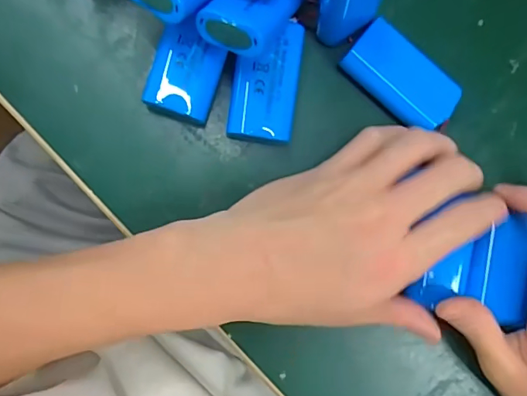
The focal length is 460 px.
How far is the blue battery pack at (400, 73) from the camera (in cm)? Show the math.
Edges: (357, 39), (448, 120)
Physical span ≈ 7.2 cm
Apparent span = √((448 - 357)² + (120 - 39)²) = 122 px
Depth = focal length · physical span / apparent span = 460 · 7.2 / 122 = 27.1 cm
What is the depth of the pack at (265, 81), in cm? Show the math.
Edges: (290, 20), (274, 141)
Physical span ≈ 7.1 cm
Apparent span = √((290 - 274)² + (141 - 20)²) = 122 px
Depth = focal length · physical span / apparent span = 460 · 7.1 / 122 = 26.8 cm
